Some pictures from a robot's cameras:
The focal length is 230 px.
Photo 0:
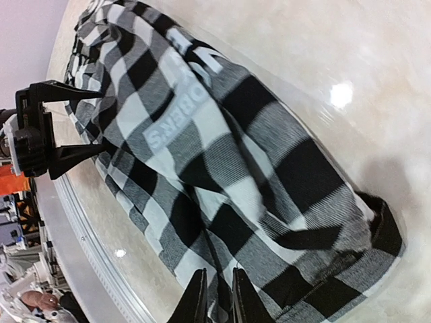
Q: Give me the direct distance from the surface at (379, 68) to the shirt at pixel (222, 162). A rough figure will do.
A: About 5 in
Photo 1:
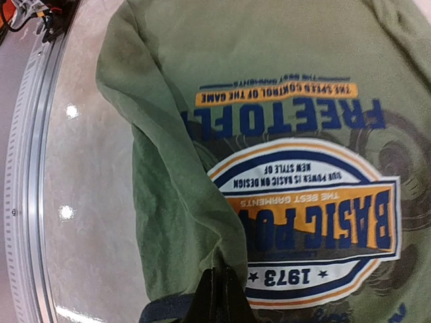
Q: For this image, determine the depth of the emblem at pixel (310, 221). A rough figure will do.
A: About 6 in
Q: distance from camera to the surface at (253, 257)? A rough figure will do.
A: About 6 in
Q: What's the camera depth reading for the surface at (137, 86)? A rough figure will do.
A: About 7 in
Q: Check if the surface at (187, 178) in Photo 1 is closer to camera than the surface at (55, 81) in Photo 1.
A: Yep
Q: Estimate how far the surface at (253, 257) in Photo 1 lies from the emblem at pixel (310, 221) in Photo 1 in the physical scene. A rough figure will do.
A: About 2 in
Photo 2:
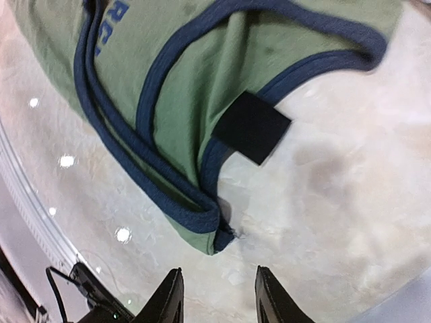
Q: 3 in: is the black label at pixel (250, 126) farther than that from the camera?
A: Yep
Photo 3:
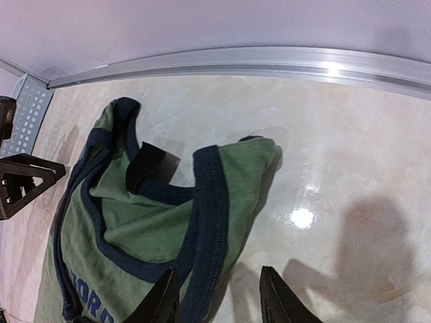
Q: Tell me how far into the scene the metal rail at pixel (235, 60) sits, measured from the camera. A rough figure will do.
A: About 8 in
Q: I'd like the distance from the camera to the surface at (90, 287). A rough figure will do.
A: About 8 in
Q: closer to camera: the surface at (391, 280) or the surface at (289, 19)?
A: The surface at (391, 280)
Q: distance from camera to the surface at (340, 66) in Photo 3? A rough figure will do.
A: About 6 in
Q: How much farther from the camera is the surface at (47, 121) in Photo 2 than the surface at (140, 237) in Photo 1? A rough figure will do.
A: 3 in
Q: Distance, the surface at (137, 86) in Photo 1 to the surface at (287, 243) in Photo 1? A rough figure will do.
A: About 7 in
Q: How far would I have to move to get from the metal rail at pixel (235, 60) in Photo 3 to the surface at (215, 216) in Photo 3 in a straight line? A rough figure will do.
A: About 5 in
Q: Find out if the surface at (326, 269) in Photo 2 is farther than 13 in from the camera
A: Nope
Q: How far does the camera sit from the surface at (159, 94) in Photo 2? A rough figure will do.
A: About 7 in
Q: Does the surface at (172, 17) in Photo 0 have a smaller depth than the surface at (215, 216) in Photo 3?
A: Nope
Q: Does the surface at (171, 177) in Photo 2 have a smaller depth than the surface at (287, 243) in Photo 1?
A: Nope
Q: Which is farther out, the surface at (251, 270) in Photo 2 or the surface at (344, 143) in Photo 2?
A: The surface at (251, 270) in Photo 2
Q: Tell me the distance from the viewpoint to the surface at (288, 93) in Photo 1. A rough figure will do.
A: About 7 in
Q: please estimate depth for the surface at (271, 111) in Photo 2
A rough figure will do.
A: About 6 in
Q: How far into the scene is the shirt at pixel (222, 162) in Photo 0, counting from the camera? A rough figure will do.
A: About 6 in
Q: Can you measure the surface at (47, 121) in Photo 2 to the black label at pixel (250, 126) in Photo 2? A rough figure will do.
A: About 11 in
